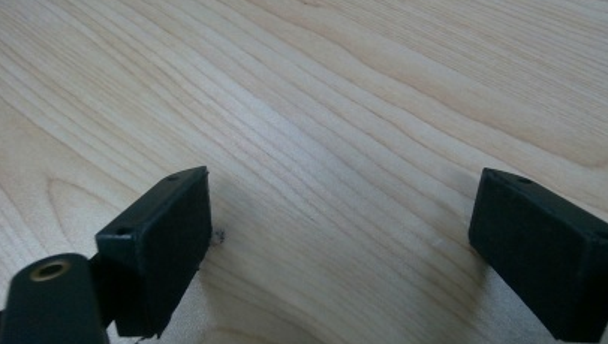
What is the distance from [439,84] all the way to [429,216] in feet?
0.187

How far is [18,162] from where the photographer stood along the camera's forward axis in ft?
0.381

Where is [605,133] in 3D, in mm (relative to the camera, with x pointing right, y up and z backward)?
(111, 14, -117)

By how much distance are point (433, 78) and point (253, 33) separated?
0.261 feet

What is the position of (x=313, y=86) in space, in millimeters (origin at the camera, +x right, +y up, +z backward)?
(4, 34, -130)

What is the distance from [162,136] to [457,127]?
0.109 meters

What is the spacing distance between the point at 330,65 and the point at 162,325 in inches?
4.31

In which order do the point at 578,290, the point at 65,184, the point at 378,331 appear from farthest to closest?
the point at 65,184, the point at 378,331, the point at 578,290

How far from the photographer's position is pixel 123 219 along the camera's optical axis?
0.064 m

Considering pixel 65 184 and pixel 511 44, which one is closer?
pixel 65 184

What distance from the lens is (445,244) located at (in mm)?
100

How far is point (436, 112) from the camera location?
0.402 feet

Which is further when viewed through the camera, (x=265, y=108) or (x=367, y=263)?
(x=265, y=108)

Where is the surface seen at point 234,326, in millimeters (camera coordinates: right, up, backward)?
(-19, -43, -90)

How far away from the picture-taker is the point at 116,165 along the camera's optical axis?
0.115 m

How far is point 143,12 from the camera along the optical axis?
153mm

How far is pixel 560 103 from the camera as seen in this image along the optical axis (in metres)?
0.124

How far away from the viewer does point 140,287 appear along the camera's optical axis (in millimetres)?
61

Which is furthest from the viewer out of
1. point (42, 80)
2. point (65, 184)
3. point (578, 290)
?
point (42, 80)

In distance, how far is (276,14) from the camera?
0.492 feet

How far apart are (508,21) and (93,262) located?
0.585 feet

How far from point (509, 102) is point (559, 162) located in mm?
28

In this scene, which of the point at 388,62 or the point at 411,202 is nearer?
the point at 411,202
